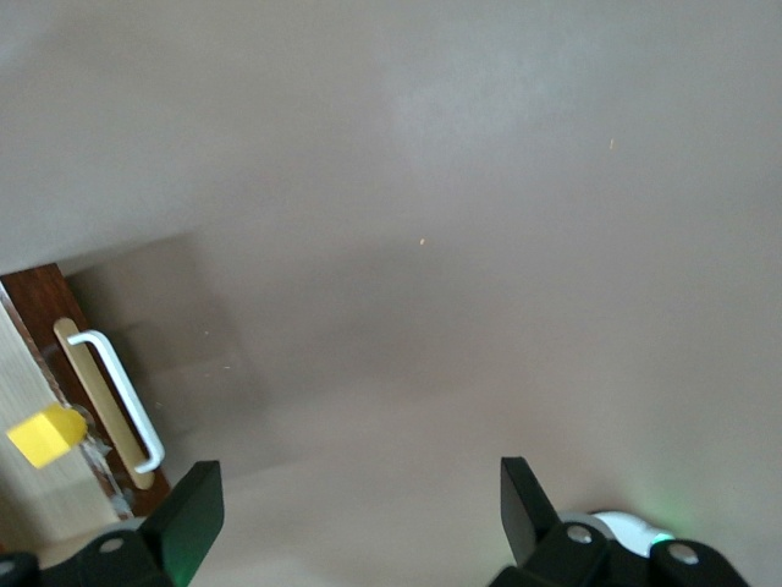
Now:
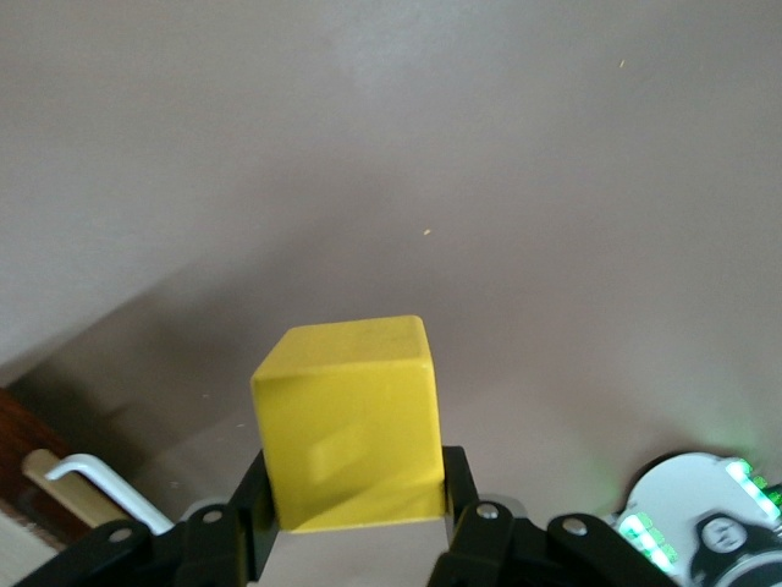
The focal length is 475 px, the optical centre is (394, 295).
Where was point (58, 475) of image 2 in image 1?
[76, 341]
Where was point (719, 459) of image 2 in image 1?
[649, 527]
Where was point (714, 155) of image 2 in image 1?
[680, 236]
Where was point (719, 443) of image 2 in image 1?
[652, 511]
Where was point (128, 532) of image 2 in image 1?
on the gripper
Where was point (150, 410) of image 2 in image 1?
[159, 332]
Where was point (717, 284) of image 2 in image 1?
[670, 353]
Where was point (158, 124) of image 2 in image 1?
[234, 103]
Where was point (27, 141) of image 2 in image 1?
[137, 94]
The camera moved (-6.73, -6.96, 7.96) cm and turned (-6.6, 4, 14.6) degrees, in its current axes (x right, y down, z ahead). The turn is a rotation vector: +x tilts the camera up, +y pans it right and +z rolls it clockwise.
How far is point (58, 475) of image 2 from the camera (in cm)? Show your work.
In image 1: (76, 341)
Lens distortion: small
Corrected for the turn = (76, 341) rotated by (6.6, -4, -14.6) degrees = (47, 373)
Parallax in y = 373 - 475 = -102 px
Pixels from centre = 373 - 295 = 78 px
Depth = (focal length * move down - pixels from centre * move ahead) / parallax = (475 * (-6.96) - 78 * 7.96) / (-102) = (-3306 - 620.88) / (-102) = -3926.88 / (-102) = 38.5 cm
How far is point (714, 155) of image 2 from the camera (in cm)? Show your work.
In image 1: (680, 236)
Lens distortion: small
Corrected for the turn = (680, 236) rotated by (6.6, -4, -14.6) degrees = (614, 117)
Parallax in x = 614 - 714 = -100 px
Pixels from centre = 614 - 394 = 220 px
Depth = (focal length * move right - pixels from centre * move ahead) / parallax = (475 * (-6.73) - 220 * 7.96) / (-100) = (-3196.75 - 1751.2) / (-100) = -4947.95 / (-100) = 49.5 cm
